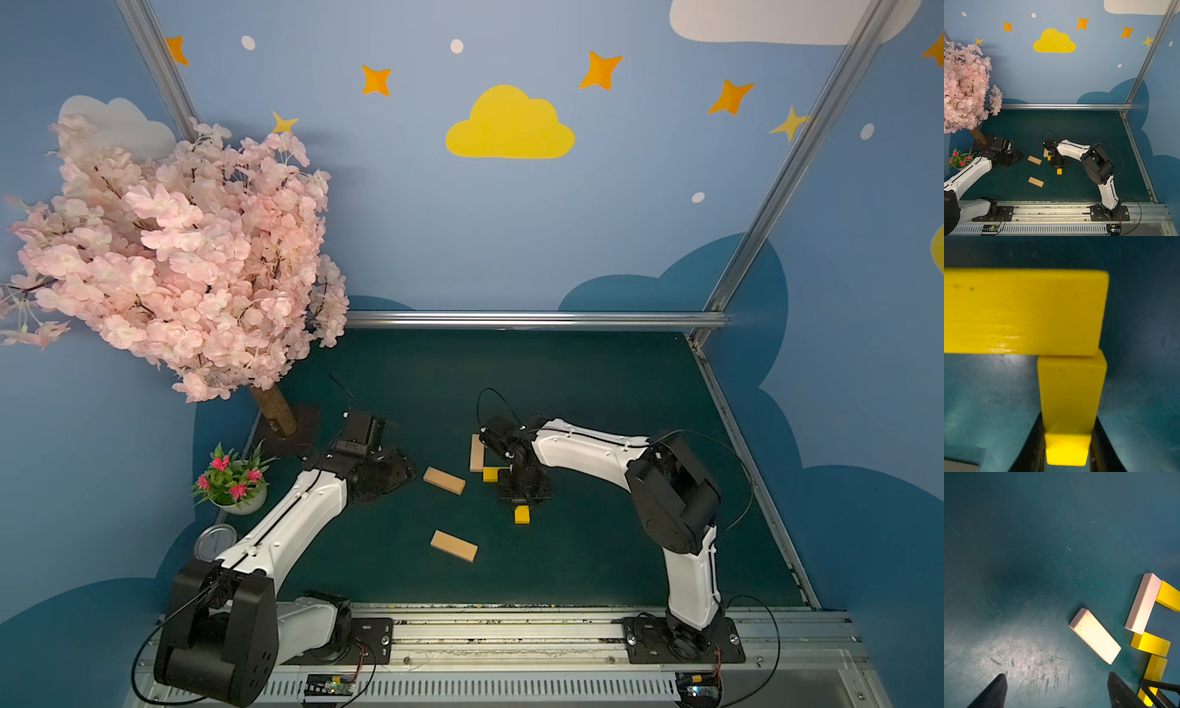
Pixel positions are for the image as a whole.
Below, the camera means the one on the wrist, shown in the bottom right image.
fingertips to the loose tan block at (1095, 635), forward component along the tool axis only (inches)? Round it. Say it as you would aloud.
=> Three inches.
My fingers vs the loose tan block at (1095, 635): how far apart, left to right (inches)? Round it. Say it as you would aloud.
=> Right two inches.
